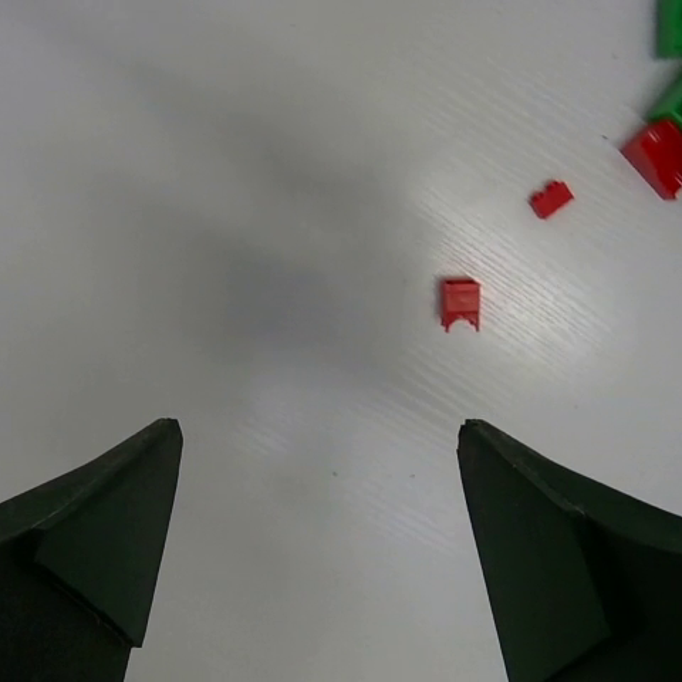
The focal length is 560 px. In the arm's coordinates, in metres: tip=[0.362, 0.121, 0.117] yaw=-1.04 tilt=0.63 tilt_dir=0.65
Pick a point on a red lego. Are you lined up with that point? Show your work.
Red lego: pixel (657, 149)
Spot straight below the gripper: (343, 330)
Offset right in the image ~ 0.135 m
Offset up in the image ~ 0.083 m
Image right, in the arm's axes = (cos(yaw), sin(yaw)) = (cos(-1.04), sin(-1.04)) = (0.506, -0.862)
Image up, in the arm's axes = (-sin(yaw), cos(yaw)) = (0.862, 0.506)
Move = offset right * image right + offset up * image up = 0.135 * (0.506, -0.862) + 0.083 * (0.862, 0.506) = (0.140, -0.074) m
Goal = tip + move = (0.362, 0.121) + (0.140, -0.074) = (0.502, 0.047) m
Distance to move = sqrt(0.140**2 + (-0.074)**2) = 0.158 m
Lined up (within 0.02 m)? 0.158 >= 0.02, so no
